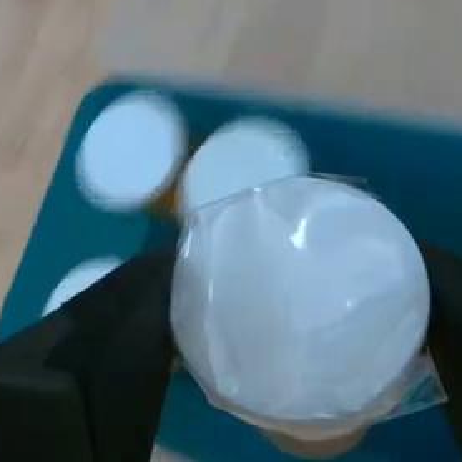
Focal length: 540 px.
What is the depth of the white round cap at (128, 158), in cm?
21.1
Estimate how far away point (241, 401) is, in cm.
8.3
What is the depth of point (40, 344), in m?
0.065
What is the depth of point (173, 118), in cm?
20.9
